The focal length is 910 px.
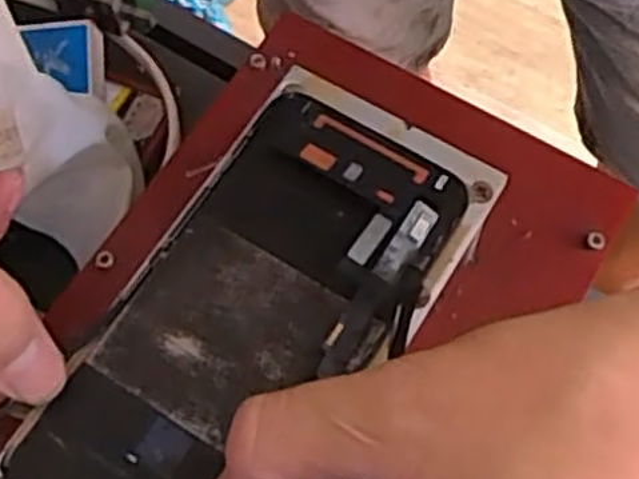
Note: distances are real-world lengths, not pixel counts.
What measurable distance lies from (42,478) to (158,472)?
3.2 cm

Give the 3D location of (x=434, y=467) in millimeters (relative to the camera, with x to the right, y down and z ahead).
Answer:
(24, 46, 186)

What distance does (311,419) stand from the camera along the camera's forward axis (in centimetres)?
20.3

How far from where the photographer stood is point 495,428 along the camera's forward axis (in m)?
0.184

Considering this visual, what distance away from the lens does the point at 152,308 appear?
26.8cm

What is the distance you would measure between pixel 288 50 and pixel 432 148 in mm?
103

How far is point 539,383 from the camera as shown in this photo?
185mm

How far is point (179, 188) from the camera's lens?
0.348 metres

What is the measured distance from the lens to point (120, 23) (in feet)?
1.460

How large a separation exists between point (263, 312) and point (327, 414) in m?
0.068

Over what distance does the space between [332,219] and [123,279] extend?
94mm

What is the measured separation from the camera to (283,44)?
36.6cm

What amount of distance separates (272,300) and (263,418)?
6.2 cm

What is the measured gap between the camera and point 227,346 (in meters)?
0.262

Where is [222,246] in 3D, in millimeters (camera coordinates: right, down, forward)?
(-29, 2, 275)

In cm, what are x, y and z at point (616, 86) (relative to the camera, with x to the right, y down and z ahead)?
(21.7, -11.2, 65.5)

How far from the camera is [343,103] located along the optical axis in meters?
0.296
